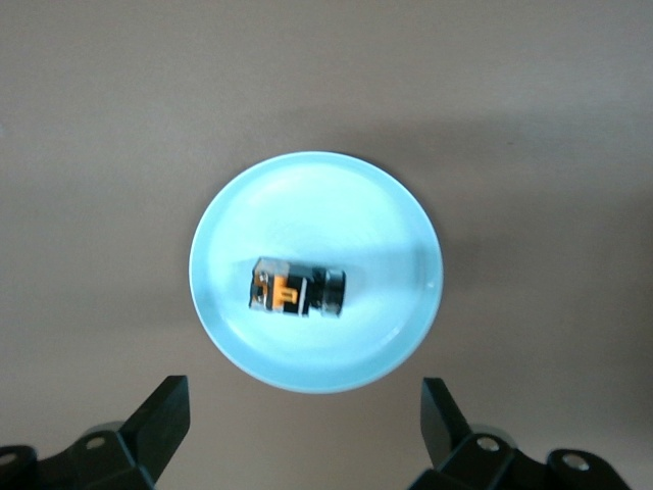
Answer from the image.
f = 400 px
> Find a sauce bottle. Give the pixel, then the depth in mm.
I can't tell, because I don't see any sauce bottle.
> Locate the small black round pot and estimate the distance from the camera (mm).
This photo doesn't show any small black round pot.
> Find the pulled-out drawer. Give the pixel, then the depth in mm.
The camera can't see the pulled-out drawer from here.
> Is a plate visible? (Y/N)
Y
